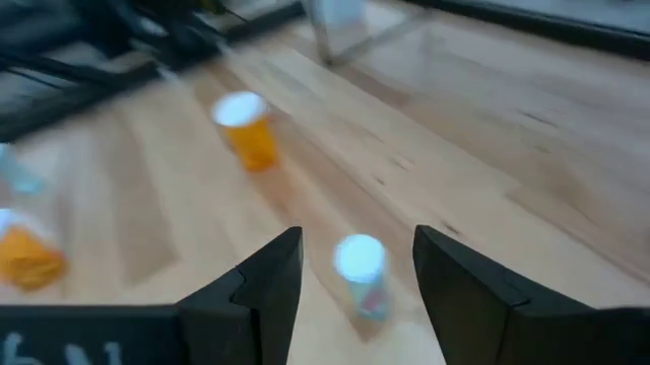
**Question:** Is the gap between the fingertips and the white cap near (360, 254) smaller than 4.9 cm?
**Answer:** No

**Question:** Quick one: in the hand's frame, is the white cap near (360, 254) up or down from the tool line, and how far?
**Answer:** 4.3 cm down

